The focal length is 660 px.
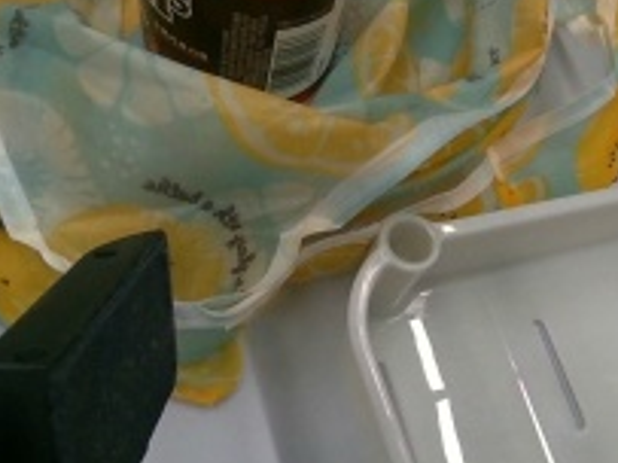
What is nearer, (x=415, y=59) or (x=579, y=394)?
(x=579, y=394)

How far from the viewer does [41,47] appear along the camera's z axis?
15.2 cm

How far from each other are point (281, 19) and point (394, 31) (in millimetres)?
52

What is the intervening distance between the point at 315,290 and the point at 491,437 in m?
0.067

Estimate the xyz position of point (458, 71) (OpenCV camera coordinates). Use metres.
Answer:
(0.054, -0.057, 0.233)

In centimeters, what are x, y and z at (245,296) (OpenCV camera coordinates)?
(-1.5, 1.5, 15.8)

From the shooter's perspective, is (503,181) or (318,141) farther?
(503,181)

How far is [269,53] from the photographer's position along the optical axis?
189mm

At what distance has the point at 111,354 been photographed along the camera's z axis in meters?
0.075

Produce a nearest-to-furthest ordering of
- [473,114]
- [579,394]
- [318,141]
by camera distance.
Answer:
1. [318,141]
2. [473,114]
3. [579,394]

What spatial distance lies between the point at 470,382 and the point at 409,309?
2.8 cm

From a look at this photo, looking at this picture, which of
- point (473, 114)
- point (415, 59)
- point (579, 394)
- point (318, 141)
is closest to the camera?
point (318, 141)

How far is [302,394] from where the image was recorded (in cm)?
18.7

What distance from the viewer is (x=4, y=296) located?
165mm

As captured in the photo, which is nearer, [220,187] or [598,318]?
[220,187]

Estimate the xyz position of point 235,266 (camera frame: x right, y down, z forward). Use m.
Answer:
(-0.018, 0.009, 0.172)

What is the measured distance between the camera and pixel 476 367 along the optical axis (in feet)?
0.649

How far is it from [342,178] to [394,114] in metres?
0.020

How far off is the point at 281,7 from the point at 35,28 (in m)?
0.060

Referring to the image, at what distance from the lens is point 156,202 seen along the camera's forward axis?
159 millimetres

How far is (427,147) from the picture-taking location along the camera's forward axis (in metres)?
0.152

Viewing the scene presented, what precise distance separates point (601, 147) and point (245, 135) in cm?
12.4

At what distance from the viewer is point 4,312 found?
0.167m
